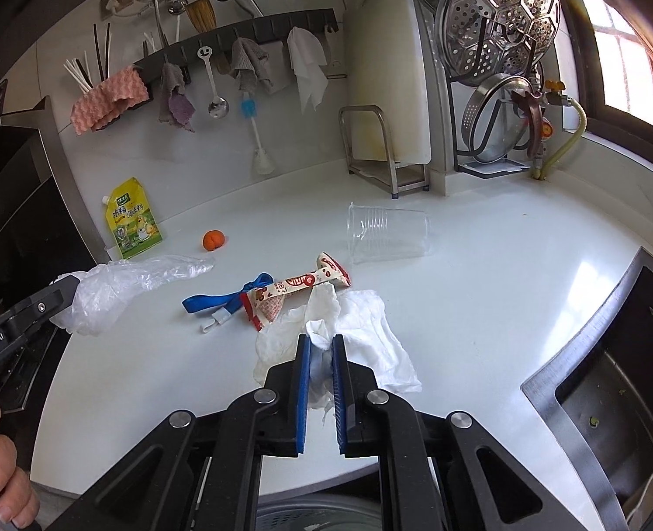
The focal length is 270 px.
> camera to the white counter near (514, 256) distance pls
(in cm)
27.6 cm
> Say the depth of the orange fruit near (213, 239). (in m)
0.435 m
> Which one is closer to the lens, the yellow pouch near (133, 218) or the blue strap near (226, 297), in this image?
The blue strap
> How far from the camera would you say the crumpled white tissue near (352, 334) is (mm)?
126 mm
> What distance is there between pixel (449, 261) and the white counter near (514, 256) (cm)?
9.2 cm
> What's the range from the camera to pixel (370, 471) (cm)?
14.6 cm
